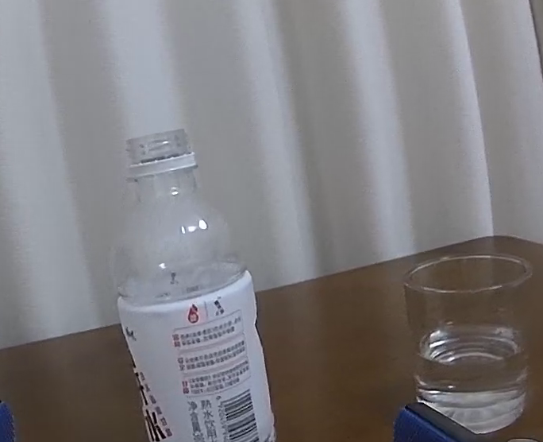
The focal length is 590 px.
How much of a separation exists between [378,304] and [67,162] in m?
0.344

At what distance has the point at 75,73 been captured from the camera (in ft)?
1.901

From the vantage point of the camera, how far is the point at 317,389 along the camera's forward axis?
38.2 centimetres

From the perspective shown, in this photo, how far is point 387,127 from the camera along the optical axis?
0.684 metres

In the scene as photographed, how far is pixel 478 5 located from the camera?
722 mm

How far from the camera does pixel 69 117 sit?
0.589 metres

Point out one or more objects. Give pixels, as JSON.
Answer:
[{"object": "glass", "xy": [468, 344]}, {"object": "clear plastic bottle", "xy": [198, 356]}]

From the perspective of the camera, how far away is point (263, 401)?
0.785 ft

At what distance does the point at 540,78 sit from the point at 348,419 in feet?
2.032

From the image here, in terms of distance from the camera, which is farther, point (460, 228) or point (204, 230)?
point (460, 228)

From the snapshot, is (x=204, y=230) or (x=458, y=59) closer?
(x=204, y=230)

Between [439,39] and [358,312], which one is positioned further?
[439,39]

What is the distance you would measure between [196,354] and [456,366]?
14.5 cm

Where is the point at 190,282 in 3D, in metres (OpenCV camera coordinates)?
(-0.030, 0.023, 0.222)

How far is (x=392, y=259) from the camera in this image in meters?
0.682

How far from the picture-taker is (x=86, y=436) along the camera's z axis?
34.9 cm

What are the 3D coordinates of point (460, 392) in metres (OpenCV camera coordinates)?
(0.100, 0.086, 0.291)

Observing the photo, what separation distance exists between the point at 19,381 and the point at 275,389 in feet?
0.726
